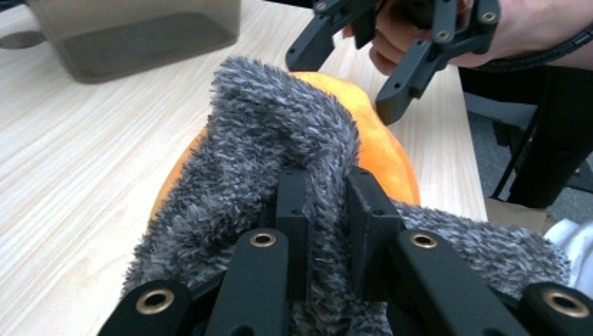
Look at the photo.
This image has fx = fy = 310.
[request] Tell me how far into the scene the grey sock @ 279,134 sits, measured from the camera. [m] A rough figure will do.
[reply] 0.09 meters.
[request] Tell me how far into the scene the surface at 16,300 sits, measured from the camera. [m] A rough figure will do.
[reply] 0.17 meters.
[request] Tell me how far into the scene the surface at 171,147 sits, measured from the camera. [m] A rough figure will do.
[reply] 0.26 meters.
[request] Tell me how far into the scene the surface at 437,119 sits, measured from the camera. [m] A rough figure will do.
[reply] 0.32 meters.
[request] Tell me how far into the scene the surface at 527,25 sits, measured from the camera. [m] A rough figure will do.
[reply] 0.25 meters.
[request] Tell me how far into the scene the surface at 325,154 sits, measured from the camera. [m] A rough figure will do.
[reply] 0.08 meters.
